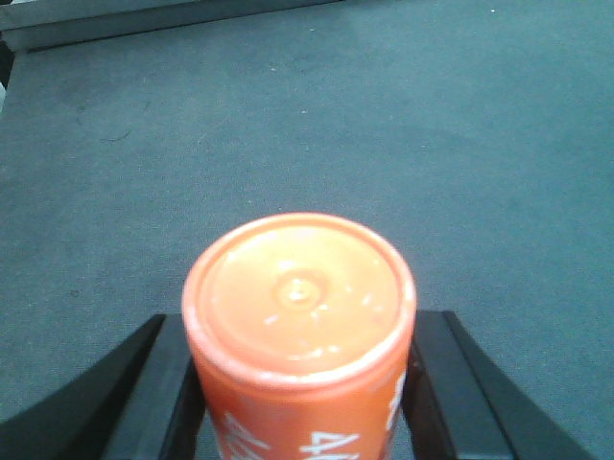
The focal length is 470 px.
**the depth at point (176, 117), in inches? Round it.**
27

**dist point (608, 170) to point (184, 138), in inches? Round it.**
21

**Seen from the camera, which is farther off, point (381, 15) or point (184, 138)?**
point (381, 15)

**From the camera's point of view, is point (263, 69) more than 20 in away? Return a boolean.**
true

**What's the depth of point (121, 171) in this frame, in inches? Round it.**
24

